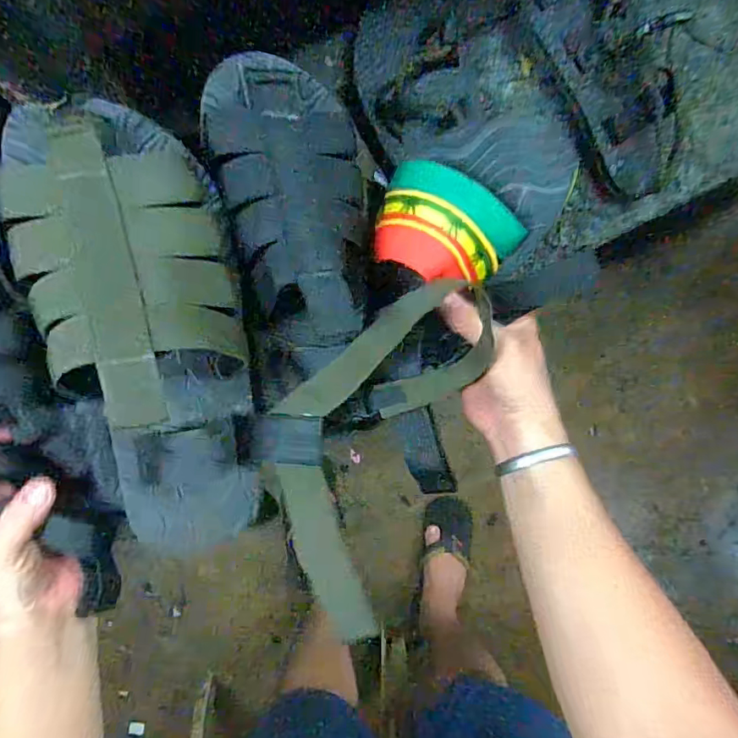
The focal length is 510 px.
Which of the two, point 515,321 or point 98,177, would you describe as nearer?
point 98,177

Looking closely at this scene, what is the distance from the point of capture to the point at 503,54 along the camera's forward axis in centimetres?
53.0

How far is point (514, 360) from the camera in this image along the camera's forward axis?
384 millimetres

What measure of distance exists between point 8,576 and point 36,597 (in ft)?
0.087

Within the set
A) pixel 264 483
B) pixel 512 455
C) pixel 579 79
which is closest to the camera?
pixel 264 483

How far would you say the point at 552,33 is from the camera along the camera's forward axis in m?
0.515

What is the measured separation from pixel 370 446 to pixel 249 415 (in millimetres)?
90

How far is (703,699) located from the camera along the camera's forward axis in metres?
0.294

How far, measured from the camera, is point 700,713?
289mm

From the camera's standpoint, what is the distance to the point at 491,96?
21.34 inches

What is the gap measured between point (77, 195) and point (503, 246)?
0.885 feet

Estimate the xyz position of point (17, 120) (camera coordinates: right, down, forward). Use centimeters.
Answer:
(-18.8, -13.3, 27.4)

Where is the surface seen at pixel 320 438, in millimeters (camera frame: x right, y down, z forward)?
(-34, 49, 358)

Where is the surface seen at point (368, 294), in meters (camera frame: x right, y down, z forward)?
(0.000, -0.052, 0.358)

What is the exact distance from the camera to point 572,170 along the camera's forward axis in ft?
1.775

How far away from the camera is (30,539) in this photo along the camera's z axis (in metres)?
0.357

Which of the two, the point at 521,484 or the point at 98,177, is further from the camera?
the point at 521,484

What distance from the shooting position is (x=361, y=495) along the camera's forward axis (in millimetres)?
368

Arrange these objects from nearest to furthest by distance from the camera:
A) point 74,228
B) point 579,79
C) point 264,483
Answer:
point 74,228
point 264,483
point 579,79

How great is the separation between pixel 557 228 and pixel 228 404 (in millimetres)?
413

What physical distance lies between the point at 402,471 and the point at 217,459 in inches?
5.14

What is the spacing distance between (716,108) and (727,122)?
20 mm

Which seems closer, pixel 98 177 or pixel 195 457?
pixel 98 177
